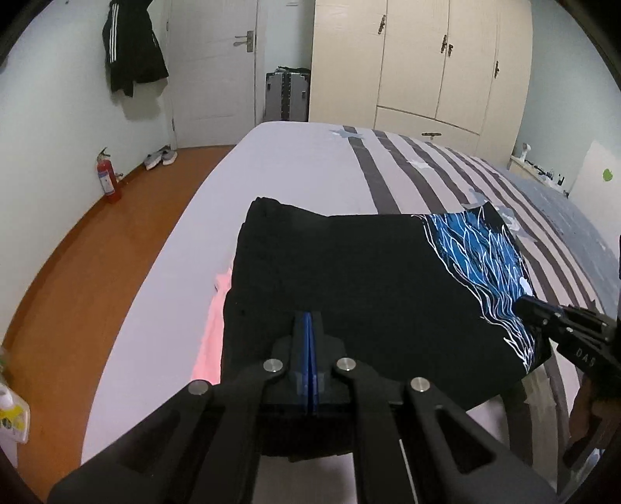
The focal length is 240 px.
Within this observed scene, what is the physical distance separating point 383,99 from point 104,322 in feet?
5.670

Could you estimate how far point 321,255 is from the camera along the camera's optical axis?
5.98 inches

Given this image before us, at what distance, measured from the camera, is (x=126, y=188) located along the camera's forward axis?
130.7 centimetres

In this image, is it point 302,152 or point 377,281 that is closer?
point 377,281

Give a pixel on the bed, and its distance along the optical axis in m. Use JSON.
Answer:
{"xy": [295, 167], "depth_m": 0.437}

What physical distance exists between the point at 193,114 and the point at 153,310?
199.8cm

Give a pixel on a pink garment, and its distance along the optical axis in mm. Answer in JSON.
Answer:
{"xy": [212, 341], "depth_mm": 186}

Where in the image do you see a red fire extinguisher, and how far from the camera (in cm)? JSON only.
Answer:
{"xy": [107, 178], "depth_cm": 102.7}

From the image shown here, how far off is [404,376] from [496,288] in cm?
11.0

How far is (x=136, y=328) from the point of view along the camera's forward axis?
183 mm

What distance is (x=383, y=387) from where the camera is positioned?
61 millimetres

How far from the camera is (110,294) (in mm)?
729

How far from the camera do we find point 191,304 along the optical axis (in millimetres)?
213

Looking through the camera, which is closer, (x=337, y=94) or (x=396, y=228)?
(x=396, y=228)

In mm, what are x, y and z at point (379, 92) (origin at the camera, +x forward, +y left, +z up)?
(1071, -430, 920)

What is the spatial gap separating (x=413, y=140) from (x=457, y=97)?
0.872 meters

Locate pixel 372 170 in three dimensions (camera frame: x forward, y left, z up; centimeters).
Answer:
(45.2, -14.0, 17.3)

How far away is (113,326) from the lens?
64.0 cm

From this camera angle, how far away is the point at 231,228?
0.977ft

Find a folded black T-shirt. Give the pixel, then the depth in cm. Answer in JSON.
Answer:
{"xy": [349, 279], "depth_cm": 14.8}

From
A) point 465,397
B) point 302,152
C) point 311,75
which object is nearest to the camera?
point 465,397
